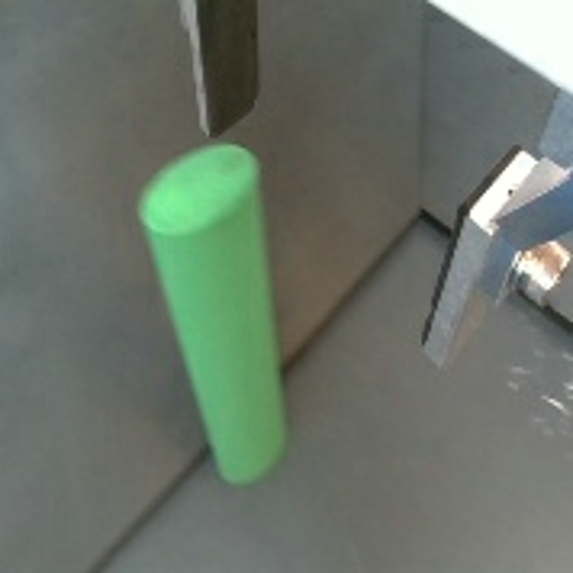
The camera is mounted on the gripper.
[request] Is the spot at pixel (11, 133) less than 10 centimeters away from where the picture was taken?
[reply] no
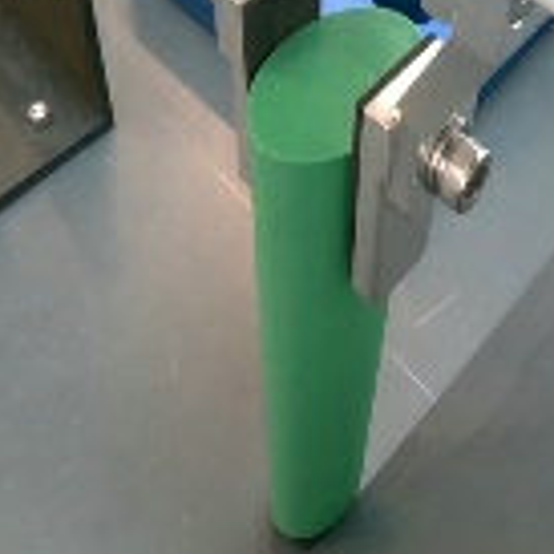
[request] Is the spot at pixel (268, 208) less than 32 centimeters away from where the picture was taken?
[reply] yes
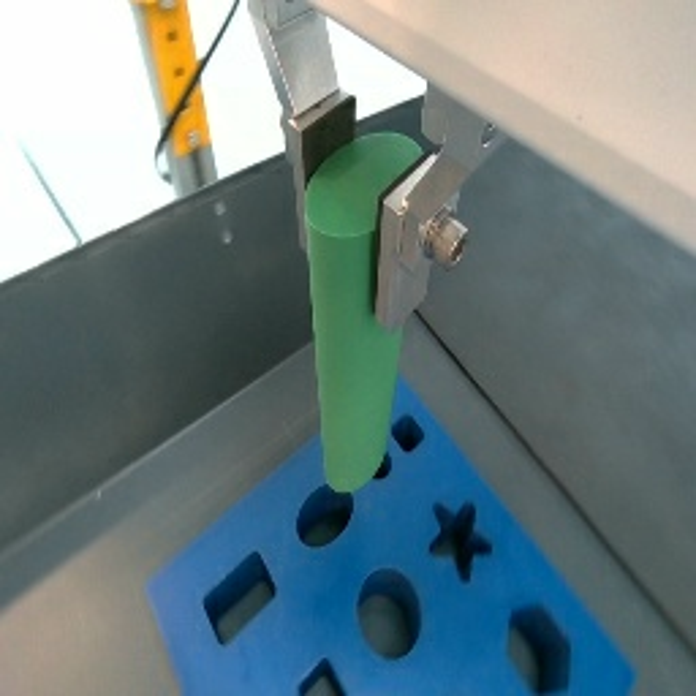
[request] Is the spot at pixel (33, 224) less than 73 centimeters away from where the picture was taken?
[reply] yes
